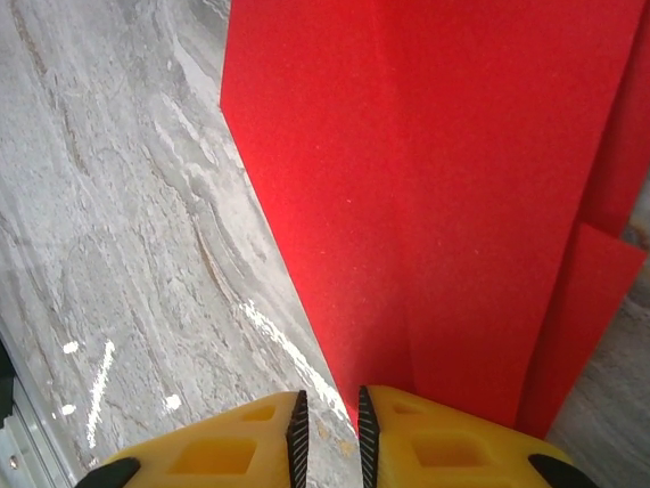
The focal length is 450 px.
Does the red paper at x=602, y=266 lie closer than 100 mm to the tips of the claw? yes
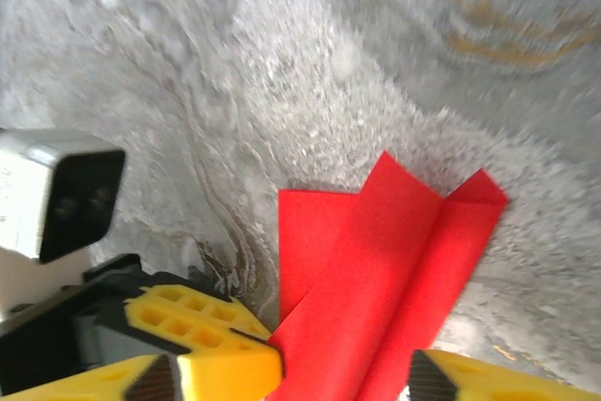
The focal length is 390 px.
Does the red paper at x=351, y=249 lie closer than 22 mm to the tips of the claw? no
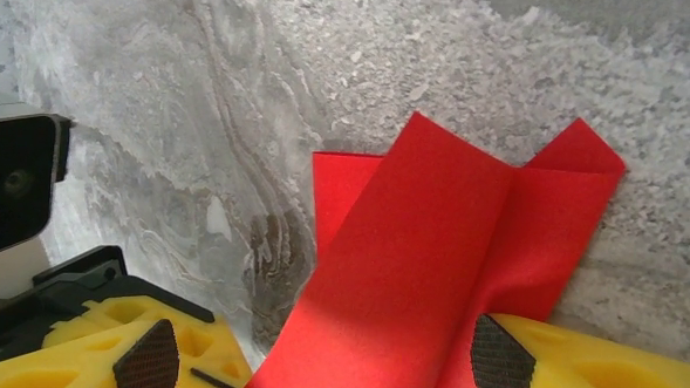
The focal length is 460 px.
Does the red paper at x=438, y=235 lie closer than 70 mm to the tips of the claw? yes
